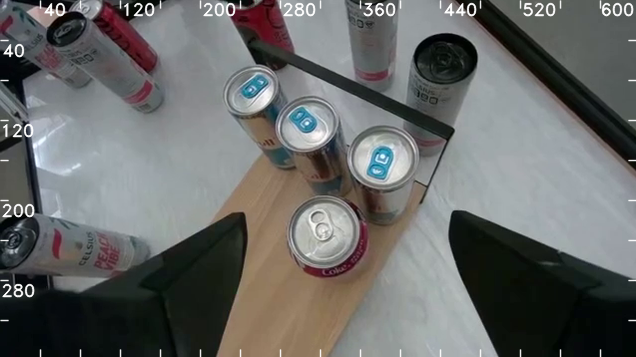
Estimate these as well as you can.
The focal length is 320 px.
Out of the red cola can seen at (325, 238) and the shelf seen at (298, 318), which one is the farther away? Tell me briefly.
The shelf.
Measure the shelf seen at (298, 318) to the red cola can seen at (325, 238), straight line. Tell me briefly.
Close to 14.6 centimeters.
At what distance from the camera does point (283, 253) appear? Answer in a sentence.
I'd say 36.4 centimeters.
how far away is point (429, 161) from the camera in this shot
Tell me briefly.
About 41.0 centimeters from the camera.
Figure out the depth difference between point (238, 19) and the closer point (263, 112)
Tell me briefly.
Roughly 13.8 centimeters farther from the camera.
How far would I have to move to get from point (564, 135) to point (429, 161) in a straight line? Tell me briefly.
Just about 16.6 centimeters.
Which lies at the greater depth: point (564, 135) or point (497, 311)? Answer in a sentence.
That would be point (564, 135).
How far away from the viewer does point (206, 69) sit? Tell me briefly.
Around 54.5 centimeters.
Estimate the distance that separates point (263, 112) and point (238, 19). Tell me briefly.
Roughly 21.0 centimeters in a straight line.
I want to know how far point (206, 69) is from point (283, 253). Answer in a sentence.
The distance is about 35.6 centimeters.
